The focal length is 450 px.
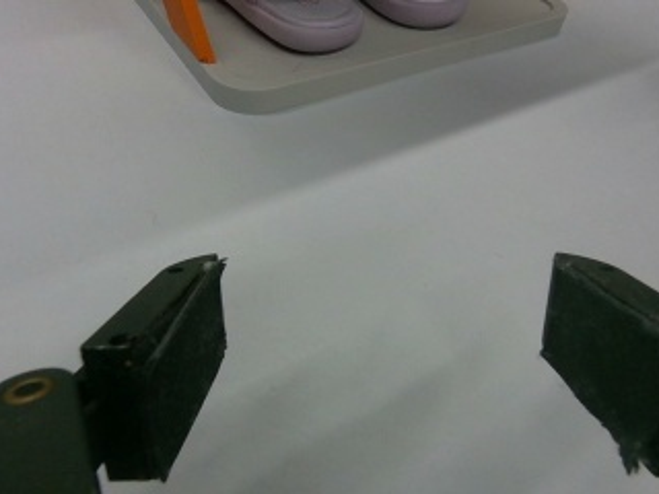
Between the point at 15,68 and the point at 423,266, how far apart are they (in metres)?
0.206

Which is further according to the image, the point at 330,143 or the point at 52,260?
the point at 330,143

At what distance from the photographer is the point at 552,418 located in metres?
0.122

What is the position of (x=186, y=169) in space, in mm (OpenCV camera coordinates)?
(-55, -30, 176)

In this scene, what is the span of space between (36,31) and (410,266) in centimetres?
22.7

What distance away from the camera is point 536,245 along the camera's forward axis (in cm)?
16.3

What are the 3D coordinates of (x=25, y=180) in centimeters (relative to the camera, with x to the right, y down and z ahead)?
(-11.0, -2.4, 16.7)

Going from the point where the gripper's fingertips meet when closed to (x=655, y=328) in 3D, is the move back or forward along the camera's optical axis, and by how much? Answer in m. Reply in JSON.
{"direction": "back", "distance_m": 0.049}

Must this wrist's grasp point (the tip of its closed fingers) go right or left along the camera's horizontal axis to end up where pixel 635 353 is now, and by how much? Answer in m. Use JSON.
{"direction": "right", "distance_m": 0.033}

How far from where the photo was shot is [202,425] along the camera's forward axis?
0.116 metres

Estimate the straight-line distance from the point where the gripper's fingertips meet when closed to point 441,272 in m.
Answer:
0.046

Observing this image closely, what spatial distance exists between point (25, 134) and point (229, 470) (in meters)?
0.156

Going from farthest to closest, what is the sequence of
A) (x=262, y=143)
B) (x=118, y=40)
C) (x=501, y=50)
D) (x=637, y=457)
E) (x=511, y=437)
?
(x=501, y=50) > (x=118, y=40) > (x=262, y=143) > (x=511, y=437) > (x=637, y=457)

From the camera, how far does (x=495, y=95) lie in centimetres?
22.9

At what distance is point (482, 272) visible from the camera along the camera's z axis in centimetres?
15.4

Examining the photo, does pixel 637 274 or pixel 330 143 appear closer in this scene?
pixel 637 274

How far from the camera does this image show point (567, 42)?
0.278m

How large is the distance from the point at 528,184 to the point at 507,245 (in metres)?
0.040

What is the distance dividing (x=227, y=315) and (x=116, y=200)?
0.065 m

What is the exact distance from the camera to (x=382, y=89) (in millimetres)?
223

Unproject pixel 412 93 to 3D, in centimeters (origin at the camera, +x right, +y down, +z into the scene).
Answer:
(4.2, -7.7, 22.4)

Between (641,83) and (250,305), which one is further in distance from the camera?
(641,83)

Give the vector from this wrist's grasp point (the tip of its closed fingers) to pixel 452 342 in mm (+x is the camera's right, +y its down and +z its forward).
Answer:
(23, 22, 23)

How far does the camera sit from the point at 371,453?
0.114 m

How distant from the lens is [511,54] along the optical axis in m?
0.259

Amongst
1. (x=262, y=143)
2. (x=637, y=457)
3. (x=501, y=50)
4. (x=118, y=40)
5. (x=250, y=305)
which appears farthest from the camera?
(x=501, y=50)
